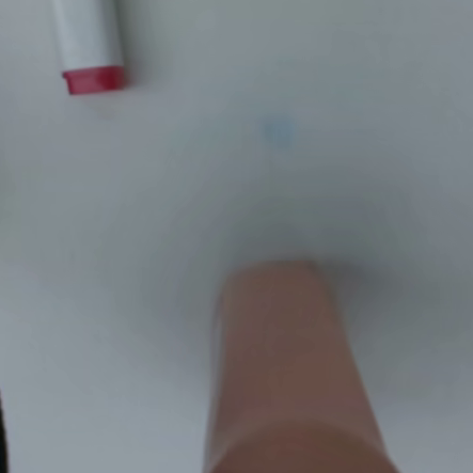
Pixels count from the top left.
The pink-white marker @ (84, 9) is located 97 millimetres from the end effector's fingertips.
